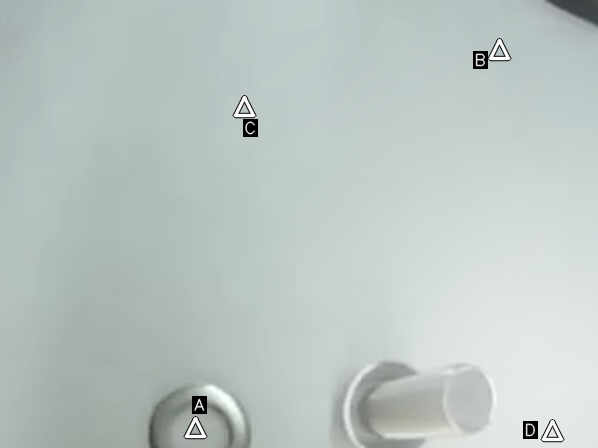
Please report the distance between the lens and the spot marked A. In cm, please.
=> 14.1 centimeters
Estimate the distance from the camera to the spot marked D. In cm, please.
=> 16.8 centimeters
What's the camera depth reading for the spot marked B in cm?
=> 27.3 centimeters
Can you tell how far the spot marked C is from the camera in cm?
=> 20.4 centimeters
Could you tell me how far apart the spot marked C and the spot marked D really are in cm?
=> 20.8 centimeters
